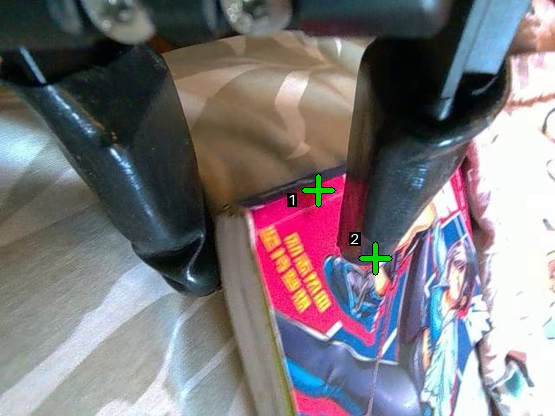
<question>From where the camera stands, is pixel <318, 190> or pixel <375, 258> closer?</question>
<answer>Pixel <375, 258></answer>
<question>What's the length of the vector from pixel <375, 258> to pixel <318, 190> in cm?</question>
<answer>3.3 cm</answer>
